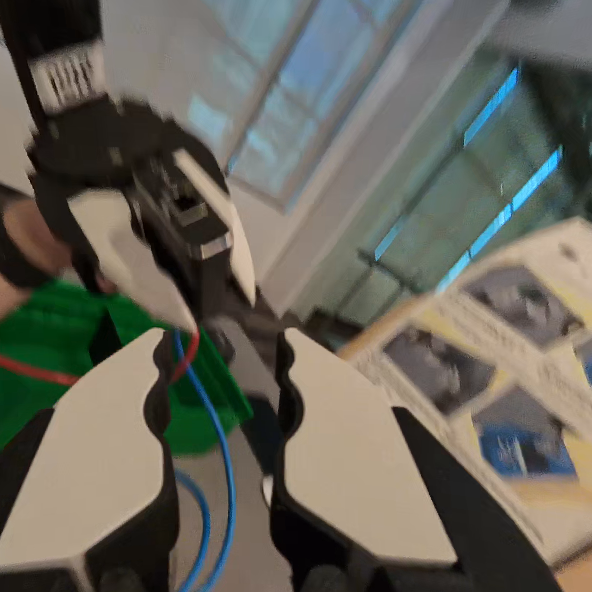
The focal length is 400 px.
quick q: pixel <114, 273> under 0.3 ft from the cam? Write 1 for yes and 0 for no. Answer: 0
Need the farther of pixel <328, 133> and pixel <160, 358> from the camera. Answer: Pixel <328, 133>
pixel <361, 81> further from lens than pixel <380, 284>
Write 1 for yes and 0 for no. Answer: 0
Is the separation between pixel <278, 85> and the camera under 20 ft? Write 1 for yes and 0 for no. Answer: 1
Depth reading at pixel <403, 108>? Answer: 11.6 ft
Determine the distance from pixel <114, 273> to pixel <278, 85>. Answer: 11.0 ft
